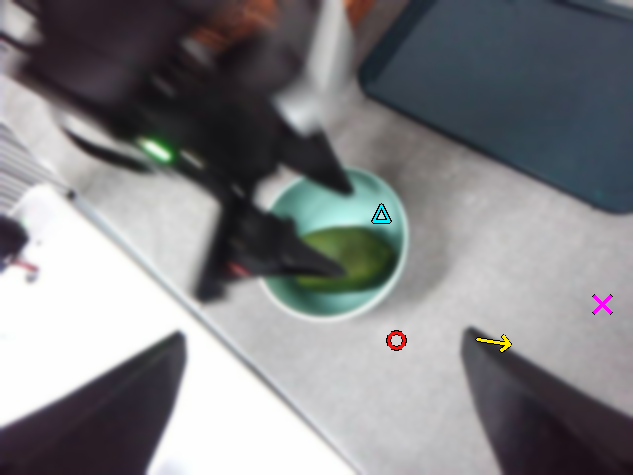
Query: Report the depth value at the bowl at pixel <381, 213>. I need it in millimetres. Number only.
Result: 361
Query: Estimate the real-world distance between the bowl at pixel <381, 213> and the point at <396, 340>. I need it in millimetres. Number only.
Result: 101
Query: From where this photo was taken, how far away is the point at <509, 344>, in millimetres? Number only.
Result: 318
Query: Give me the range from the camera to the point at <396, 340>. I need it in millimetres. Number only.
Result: 345
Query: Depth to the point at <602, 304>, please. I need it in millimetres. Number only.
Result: 307
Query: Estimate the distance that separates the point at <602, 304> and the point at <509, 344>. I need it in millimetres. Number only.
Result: 67
